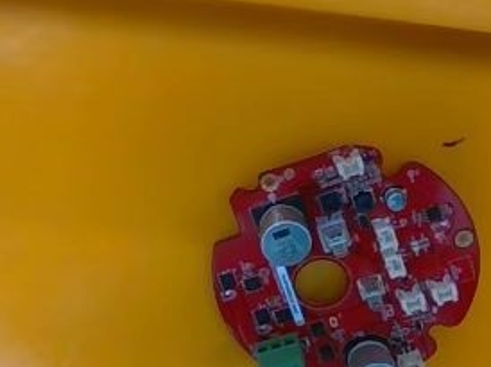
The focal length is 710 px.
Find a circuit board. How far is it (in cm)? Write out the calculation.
Pixel: (405, 255)
Edge pixels: (213, 288), (477, 244)
Span in the image = √((477 − 213)² + (288 − 244)²) = 268 px
Physical span ≈ 9.1 cm
Depth = focal length × physical span / span in the image = 710 × 9.1 / 268 = 24.1 cm
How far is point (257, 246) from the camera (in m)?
0.242
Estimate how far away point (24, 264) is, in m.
0.244
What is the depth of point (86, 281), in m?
0.248
